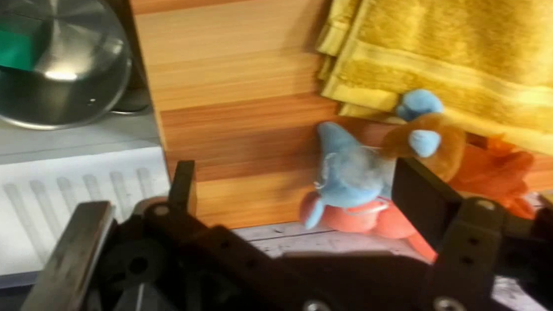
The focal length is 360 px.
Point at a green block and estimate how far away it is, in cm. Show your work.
Pixel: (11, 47)
Edges: (11, 67), (21, 15)
Size in the image = sqrt((21 - 11)**2 + (67 - 15)**2) = 53 px
Actual size ~ 3.9 cm
Distance from the camera = focal length * actual size / size in the image = 360 * 3.9 / 53 = 26.5 cm
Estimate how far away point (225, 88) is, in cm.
22.1
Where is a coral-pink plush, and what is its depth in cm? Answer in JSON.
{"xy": [360, 219], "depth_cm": 23.9}
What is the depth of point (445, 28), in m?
0.20
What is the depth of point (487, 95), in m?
0.21
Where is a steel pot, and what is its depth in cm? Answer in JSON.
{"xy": [87, 18], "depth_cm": 25.9}
